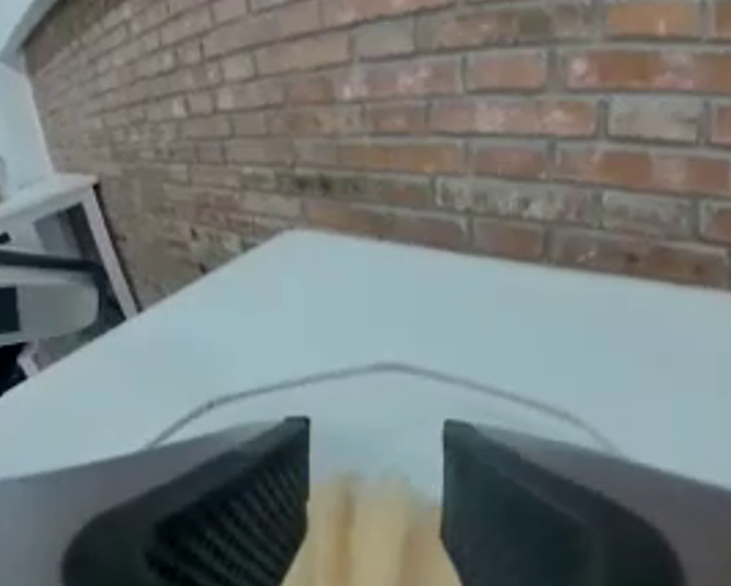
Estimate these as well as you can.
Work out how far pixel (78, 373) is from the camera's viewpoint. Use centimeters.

About 41.4 centimeters.

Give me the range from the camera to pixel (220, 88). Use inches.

About 32.3 inches.

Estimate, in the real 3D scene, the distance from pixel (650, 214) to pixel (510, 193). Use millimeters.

About 193 millimeters.

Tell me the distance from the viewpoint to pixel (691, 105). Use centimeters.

About 37.1 centimeters.

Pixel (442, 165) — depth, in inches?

About 23.8 inches.

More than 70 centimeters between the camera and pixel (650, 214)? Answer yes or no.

No.

